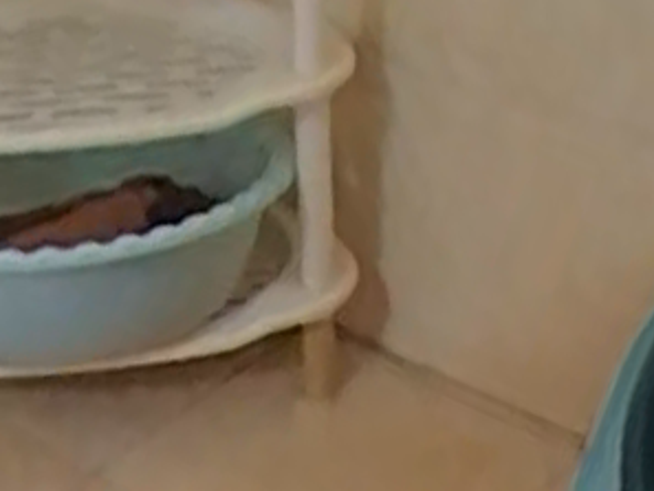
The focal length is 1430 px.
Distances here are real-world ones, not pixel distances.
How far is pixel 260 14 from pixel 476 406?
387mm

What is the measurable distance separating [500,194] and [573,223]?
0.215 ft

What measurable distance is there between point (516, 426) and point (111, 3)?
1.626ft

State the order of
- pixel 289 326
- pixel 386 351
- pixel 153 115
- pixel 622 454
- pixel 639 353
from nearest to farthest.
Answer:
pixel 622 454, pixel 639 353, pixel 153 115, pixel 289 326, pixel 386 351

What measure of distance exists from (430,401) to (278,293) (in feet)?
0.594

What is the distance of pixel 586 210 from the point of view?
1115mm

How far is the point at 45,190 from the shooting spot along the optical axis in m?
1.209

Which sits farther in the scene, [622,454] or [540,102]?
[540,102]

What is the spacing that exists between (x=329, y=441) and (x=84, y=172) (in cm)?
30.7

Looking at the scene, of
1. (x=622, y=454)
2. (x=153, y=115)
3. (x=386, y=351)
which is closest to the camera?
(x=622, y=454)

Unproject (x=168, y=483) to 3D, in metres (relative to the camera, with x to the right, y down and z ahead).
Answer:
(-0.121, 0.182, 1.095)

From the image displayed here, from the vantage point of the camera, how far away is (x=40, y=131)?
3.426ft

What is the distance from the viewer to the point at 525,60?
1.078 meters

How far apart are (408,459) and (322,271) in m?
0.165

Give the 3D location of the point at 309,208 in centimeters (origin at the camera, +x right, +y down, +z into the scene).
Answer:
(-1.4, -3.0, 113.9)

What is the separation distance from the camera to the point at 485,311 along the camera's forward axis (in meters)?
1.211

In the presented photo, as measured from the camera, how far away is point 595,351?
1200 millimetres

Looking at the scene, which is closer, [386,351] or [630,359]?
[630,359]

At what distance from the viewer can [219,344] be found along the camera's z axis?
115.7 centimetres

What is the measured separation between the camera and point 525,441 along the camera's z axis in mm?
1225

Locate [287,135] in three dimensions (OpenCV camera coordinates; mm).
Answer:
(-31, -87, 1138)

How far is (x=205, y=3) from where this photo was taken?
1156mm

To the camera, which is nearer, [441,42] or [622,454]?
[622,454]
